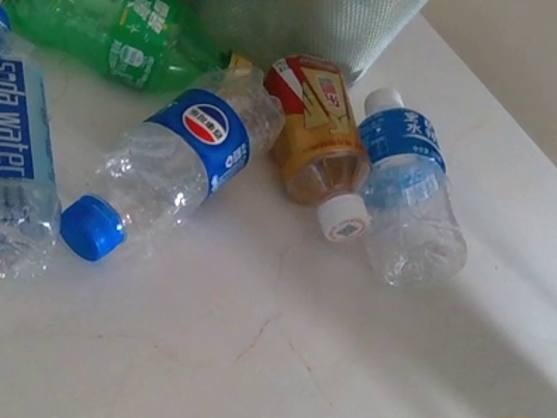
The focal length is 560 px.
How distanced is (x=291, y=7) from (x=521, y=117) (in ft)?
1.456

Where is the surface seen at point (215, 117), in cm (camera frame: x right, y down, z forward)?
(-3.5, -5.0, 30.9)

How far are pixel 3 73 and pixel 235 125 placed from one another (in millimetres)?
122

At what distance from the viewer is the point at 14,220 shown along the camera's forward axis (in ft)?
0.727

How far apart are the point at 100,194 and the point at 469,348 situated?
266mm

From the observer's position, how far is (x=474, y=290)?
16.67 inches

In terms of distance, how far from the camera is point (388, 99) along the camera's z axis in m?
0.443

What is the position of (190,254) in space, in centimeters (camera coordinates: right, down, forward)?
(-5.1, 2.6, 31.8)

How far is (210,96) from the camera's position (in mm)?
318

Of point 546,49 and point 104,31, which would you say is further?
point 546,49

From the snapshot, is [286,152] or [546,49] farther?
[546,49]

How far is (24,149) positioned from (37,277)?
66 mm

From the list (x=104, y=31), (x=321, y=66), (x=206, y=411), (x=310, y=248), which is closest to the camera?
(x=206, y=411)

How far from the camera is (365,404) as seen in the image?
313mm

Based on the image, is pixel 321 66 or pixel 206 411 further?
pixel 321 66

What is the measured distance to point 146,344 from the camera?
0.891ft

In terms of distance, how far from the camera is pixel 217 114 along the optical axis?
31.1 cm

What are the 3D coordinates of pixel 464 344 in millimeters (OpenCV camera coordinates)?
(128, 93, 383)

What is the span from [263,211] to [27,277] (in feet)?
0.517

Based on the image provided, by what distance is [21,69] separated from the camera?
0.872 ft

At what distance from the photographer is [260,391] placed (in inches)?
11.27

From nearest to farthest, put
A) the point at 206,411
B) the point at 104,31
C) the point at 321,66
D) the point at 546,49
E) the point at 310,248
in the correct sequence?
the point at 206,411, the point at 104,31, the point at 310,248, the point at 321,66, the point at 546,49

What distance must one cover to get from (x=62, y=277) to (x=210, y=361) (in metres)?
0.087
